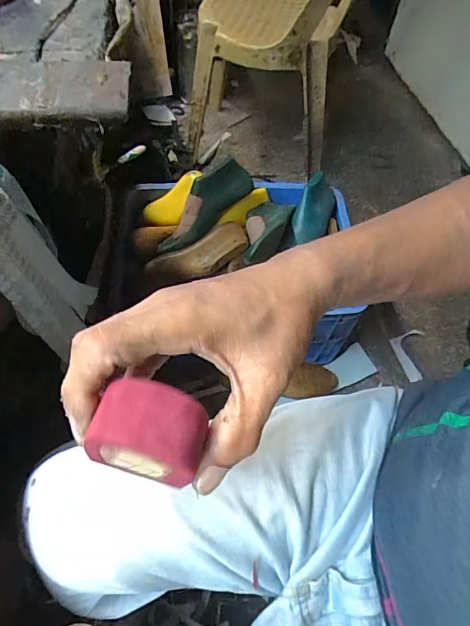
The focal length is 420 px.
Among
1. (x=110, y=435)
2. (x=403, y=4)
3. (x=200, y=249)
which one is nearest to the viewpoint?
(x=110, y=435)

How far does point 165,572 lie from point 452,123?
6.201 feet

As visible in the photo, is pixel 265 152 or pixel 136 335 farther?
pixel 265 152

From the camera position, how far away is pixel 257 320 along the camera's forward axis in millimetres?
219

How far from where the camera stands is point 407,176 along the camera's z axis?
1.596 m

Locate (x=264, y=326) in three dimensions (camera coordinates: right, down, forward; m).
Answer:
(0.015, 0.007, 0.220)

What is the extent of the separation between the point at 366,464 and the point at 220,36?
113.2cm

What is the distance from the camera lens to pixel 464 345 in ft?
3.649

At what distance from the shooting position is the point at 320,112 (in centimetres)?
128.5

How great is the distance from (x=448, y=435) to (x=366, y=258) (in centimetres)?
13.4

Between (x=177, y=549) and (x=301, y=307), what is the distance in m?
0.194

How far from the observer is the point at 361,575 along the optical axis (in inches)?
13.02

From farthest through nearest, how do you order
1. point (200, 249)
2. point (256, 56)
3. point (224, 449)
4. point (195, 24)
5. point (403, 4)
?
point (403, 4) → point (195, 24) → point (256, 56) → point (200, 249) → point (224, 449)

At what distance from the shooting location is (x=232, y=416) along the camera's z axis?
0.211 metres

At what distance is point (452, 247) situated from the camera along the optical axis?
304mm

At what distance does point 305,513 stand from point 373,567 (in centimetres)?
8.1

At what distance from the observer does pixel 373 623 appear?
0.320 m

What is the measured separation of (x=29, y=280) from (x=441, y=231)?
36.3cm

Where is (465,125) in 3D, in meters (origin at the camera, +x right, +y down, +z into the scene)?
(0.906, -0.738, 1.671)

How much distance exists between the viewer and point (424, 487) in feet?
0.940

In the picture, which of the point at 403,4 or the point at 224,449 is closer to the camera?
the point at 224,449

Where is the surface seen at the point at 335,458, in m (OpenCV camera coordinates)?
(0.080, 0.115, 0.339)

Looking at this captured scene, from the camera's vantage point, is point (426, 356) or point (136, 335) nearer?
point (136, 335)
